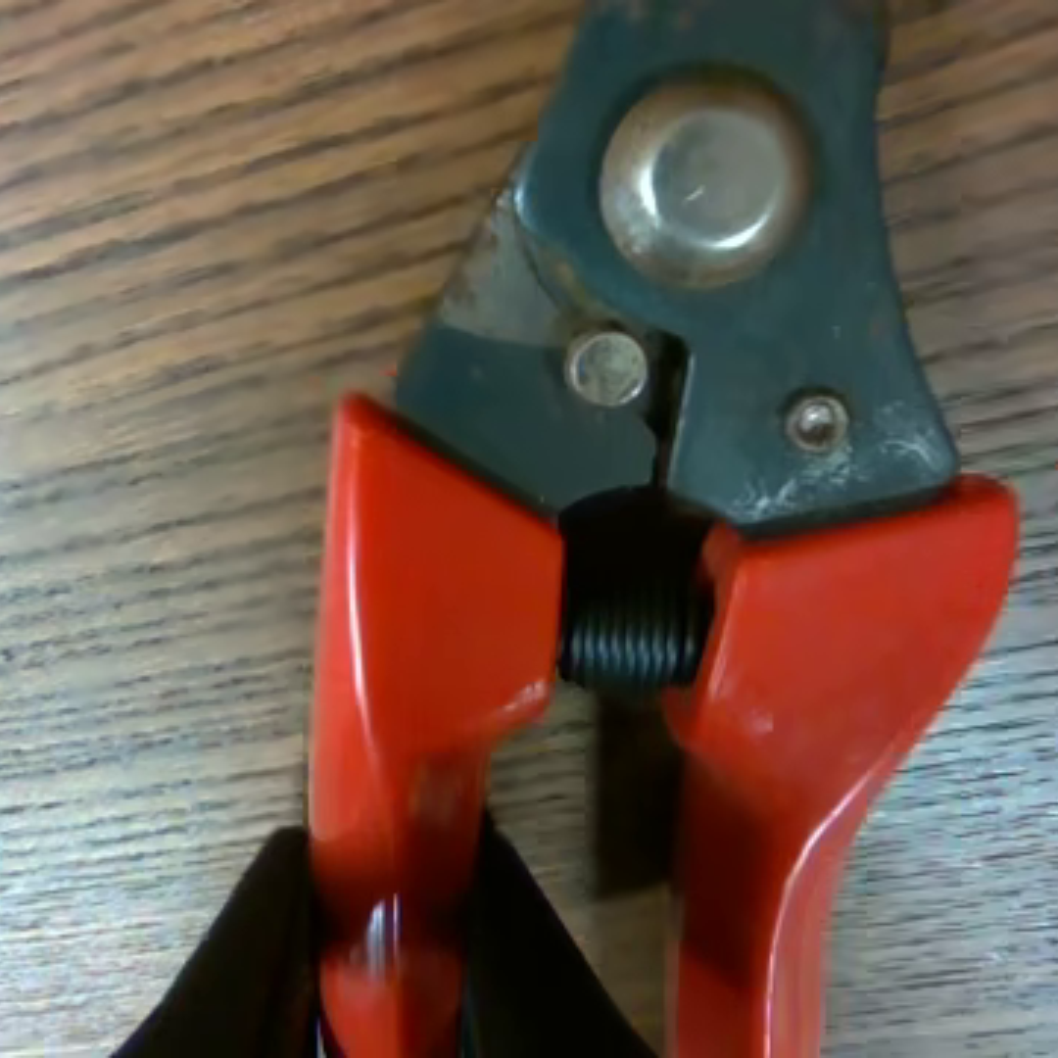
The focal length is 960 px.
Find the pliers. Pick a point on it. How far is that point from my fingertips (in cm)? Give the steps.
Where the fingertips would meet: pixel (385, 876), depth ≈ 9.5 cm
Pliers: pixel (662, 515), depth ≈ 7.8 cm
Forward = object depth − fingertip depth = 7.8 − 9.5 = -1.7 cm
Right of the fingertips ≈ 2.3 cm
Down from the fingertips ≈ -3.6 cm
Total distance = √(forward² + right² + down²) = √((-1.7)² + 2.3² + (-3.6)²) = 4.6 cm
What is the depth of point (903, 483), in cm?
7.1
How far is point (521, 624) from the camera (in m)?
0.074
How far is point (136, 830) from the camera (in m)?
0.098
